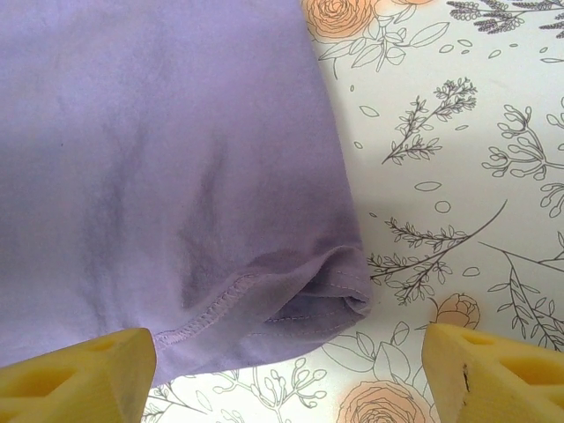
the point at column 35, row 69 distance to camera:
0.204 metres
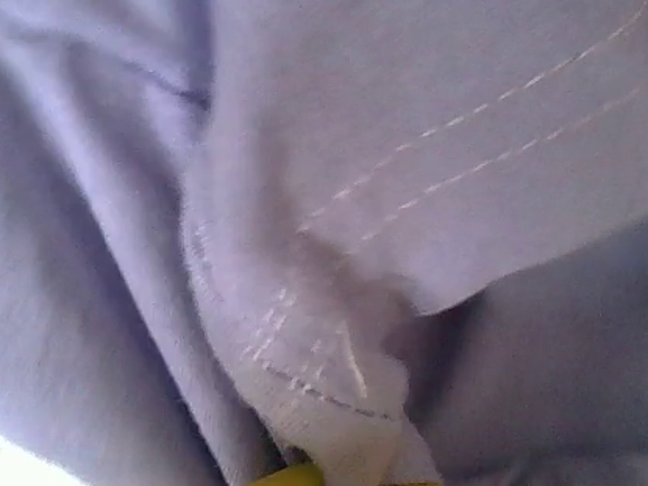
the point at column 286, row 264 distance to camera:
0.081 metres
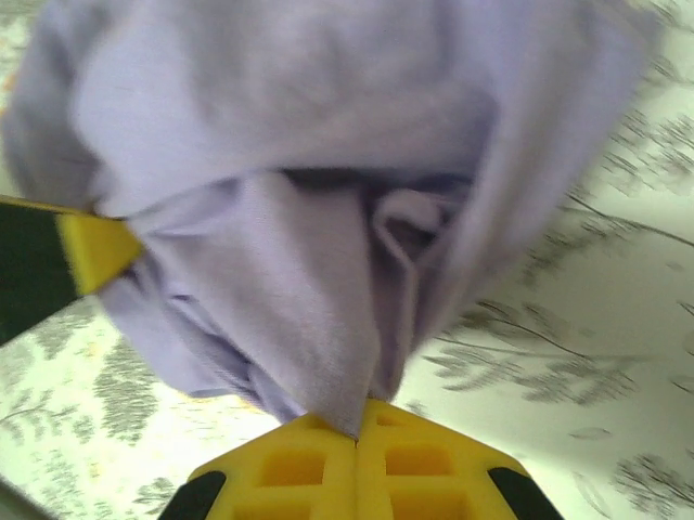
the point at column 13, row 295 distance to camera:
0.162 metres
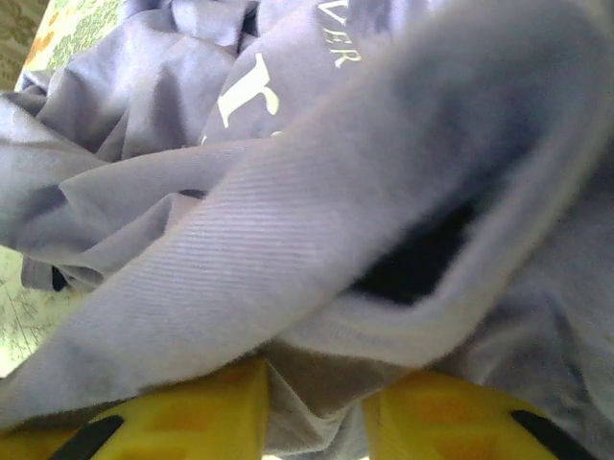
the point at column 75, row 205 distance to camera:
0.140 metres
